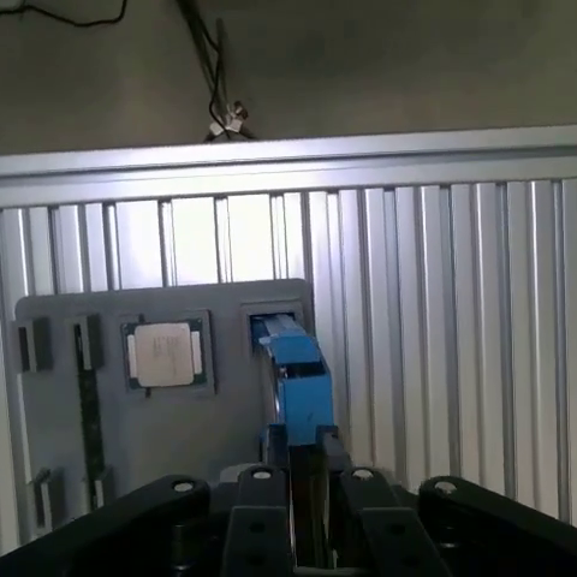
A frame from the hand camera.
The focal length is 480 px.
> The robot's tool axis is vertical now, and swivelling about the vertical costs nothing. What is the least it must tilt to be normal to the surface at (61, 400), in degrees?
1 deg
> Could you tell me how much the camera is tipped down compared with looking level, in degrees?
86 deg
